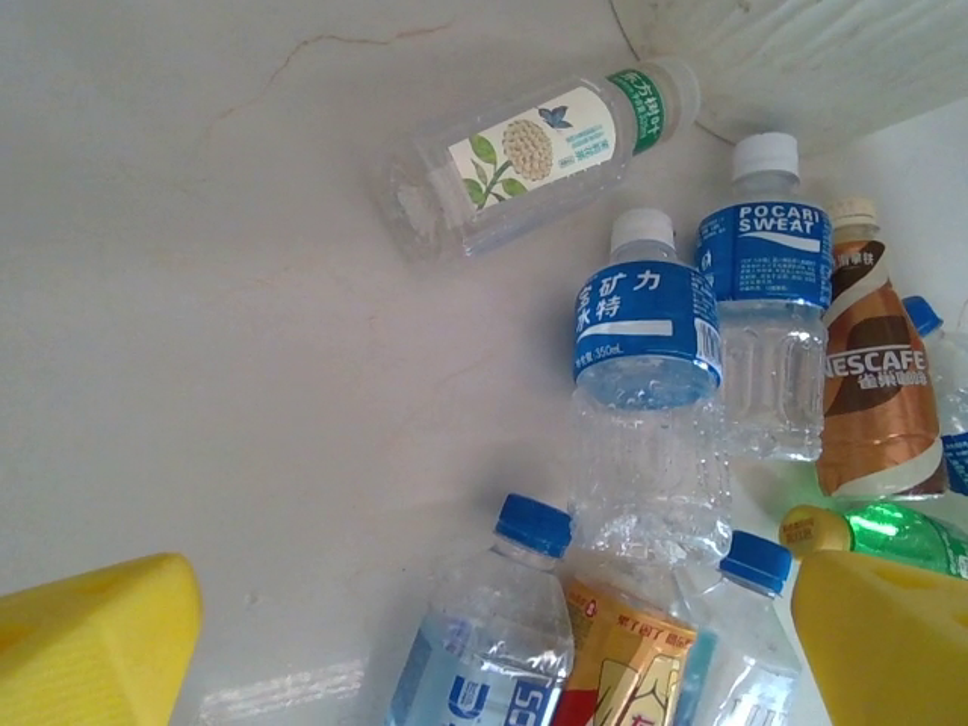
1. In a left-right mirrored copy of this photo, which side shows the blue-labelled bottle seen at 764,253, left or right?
left
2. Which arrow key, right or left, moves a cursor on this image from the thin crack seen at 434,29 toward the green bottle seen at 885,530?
right
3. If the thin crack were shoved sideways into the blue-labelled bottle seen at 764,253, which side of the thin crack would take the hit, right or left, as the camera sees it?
right
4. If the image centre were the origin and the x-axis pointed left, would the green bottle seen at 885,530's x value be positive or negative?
negative
